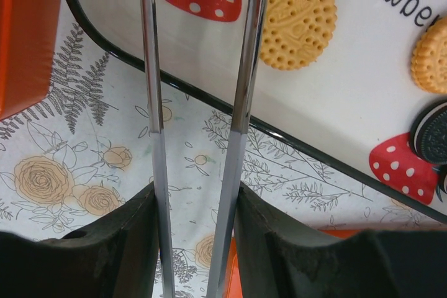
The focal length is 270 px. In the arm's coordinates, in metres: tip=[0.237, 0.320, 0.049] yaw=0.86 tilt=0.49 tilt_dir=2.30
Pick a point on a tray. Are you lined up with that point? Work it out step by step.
Tray: pixel (337, 93)
Going straight down, the gripper lands at: (193, 154)
Offset right in the image ≈ 0.096 m
Offset up in the image ≈ 0.042 m
Image right, in the arm's axes = (cos(yaw), sin(yaw)) = (cos(0.86), sin(0.86)) = (0.652, 0.758)
Image up, in the arm's axes = (-sin(yaw), cos(yaw)) = (-0.758, 0.652)
Move = offset right · image right + offset up · image up = 0.096 · (0.652, 0.758) + 0.042 · (-0.758, 0.652) = (0.031, 0.100) m
Goal = tip + move = (0.237, 0.320) + (0.031, 0.100) = (0.268, 0.420) m
Length of the move = √(0.031² + 0.100²) = 0.105 m
Lined up (within 0.02 m)? 0.105 ≥ 0.02, so no
